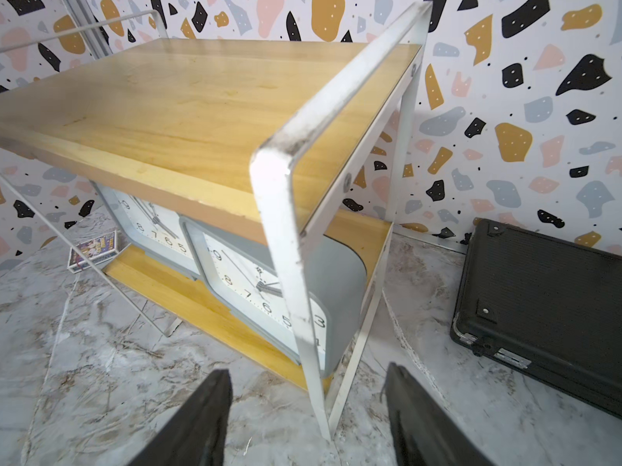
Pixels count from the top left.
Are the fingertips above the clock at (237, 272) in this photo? No.
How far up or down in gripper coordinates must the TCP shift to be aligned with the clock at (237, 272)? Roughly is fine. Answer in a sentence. Move 39 mm down.
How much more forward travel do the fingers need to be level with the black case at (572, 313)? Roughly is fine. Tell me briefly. Roughly 193 mm ahead of the tips.
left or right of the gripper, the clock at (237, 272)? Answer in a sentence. I'd say left.
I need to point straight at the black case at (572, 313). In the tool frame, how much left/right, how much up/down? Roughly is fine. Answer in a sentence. Go 332 mm right and 146 mm down.
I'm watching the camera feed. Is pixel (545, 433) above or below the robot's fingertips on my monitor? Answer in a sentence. In the 2D image, pixel (545, 433) is below the robot's fingertips.
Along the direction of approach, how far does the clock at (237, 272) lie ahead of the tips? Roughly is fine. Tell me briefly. 119 mm from the fingertips.
